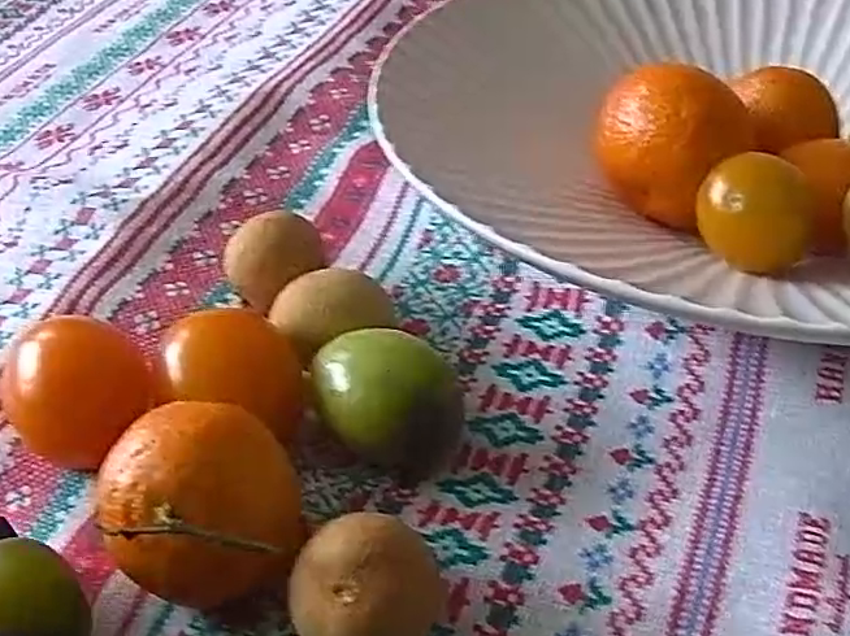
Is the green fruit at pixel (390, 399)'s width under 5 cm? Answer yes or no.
Yes

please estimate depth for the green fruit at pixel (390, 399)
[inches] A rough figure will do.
7 in, roughly.

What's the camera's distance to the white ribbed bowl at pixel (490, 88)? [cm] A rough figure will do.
It's roughly 27 cm from the lens.

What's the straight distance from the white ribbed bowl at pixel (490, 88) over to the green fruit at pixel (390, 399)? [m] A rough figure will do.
About 0.12 m.

